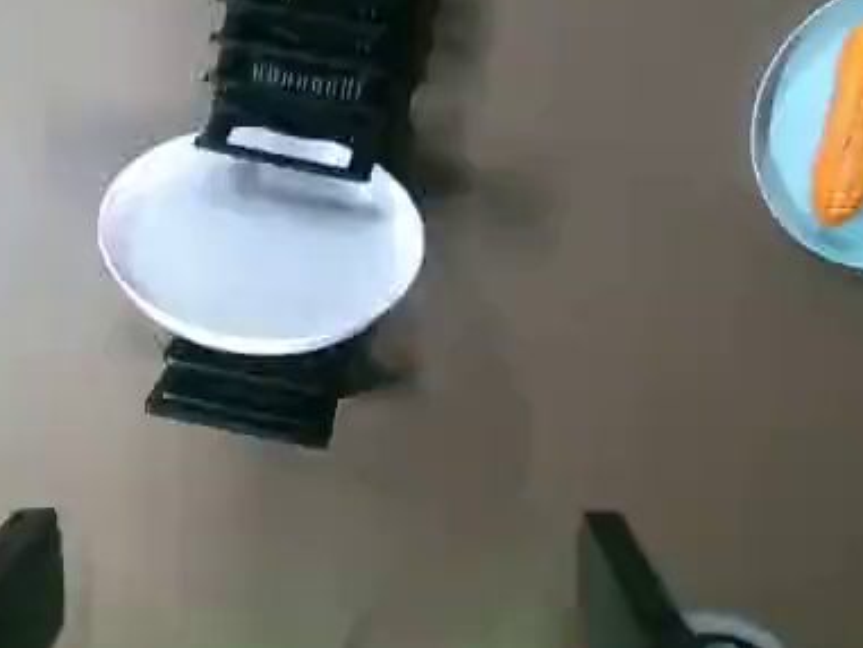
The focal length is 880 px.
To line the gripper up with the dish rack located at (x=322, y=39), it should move two centimetres left and eleven centimetres up.
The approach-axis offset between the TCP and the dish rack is thirty-nine centimetres.
